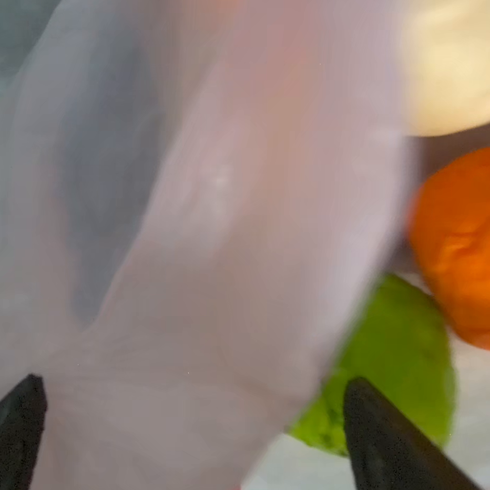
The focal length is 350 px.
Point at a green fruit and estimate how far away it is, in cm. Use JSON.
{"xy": [397, 350], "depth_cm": 11.6}
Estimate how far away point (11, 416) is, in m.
0.077
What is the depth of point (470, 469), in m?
0.165
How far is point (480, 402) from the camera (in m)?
0.161
